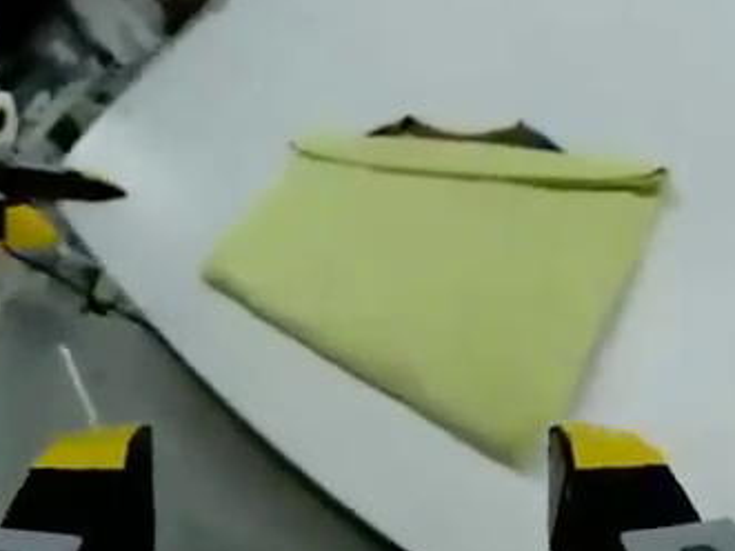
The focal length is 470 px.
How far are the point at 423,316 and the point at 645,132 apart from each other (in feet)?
0.66

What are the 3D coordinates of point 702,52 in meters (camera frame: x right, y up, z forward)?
(0.278, 0.172, 0.281)

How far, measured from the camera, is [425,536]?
0.702ft

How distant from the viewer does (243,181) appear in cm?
54.0

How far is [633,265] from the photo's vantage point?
0.775ft

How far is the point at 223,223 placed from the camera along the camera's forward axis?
1.656ft

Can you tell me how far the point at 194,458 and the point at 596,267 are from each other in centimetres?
30.8

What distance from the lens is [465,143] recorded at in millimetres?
362

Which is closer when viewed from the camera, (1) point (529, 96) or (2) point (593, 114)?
(2) point (593, 114)

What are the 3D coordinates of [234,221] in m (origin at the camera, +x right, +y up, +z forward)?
(-0.144, 0.057, 0.493)

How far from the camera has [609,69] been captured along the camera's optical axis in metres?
0.33

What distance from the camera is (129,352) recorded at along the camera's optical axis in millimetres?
465

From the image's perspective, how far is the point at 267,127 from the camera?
59.6 cm

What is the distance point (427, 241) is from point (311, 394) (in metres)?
0.13

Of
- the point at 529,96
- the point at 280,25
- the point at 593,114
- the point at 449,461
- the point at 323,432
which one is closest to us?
the point at 449,461

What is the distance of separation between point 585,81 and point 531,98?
5.0 centimetres

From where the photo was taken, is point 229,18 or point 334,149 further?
point 229,18

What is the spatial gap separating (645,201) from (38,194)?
475 millimetres

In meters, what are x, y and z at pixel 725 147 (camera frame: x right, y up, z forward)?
(0.235, 0.075, 0.235)

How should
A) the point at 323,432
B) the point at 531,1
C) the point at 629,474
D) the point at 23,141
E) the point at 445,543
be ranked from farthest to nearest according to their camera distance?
1. the point at 23,141
2. the point at 531,1
3. the point at 323,432
4. the point at 445,543
5. the point at 629,474

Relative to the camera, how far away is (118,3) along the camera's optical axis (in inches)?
166.40

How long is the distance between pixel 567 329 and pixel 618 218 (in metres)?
0.08

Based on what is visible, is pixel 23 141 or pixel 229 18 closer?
pixel 229 18
